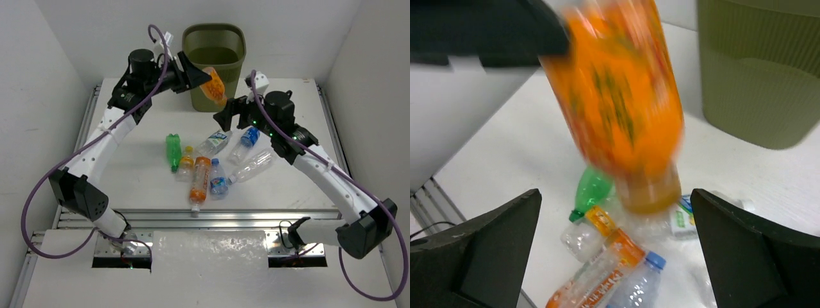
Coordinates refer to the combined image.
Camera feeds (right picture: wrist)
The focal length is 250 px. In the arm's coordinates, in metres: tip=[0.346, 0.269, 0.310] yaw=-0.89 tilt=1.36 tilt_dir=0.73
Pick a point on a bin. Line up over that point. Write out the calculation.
Bin: at (756, 71)
Where the gripper would land: (664, 258)
Error right in the picture ≈ 0.156 m
Error up in the picture ≈ 0.199 m
Picture right, in the arm's axes = (cos(yaw), sin(yaw)) = (cos(-0.89), sin(-0.89)) = (0.629, -0.777)
Picture up, in the arm's axes = (-sin(yaw), cos(yaw)) = (0.777, 0.629)
Move = error right · picture right + error up · picture up = 0.156 · (0.629, -0.777) + 0.199 · (0.777, 0.629) = (0.253, 0.004) m
New position = tip + move = (0.346, 0.269) + (0.253, 0.004) = (0.599, 0.273) m
Length of the move = √(0.253² + 0.004²) = 0.253 m
Lined up to begin with (within 0.02 m)? 0.253 ≥ 0.02, so no
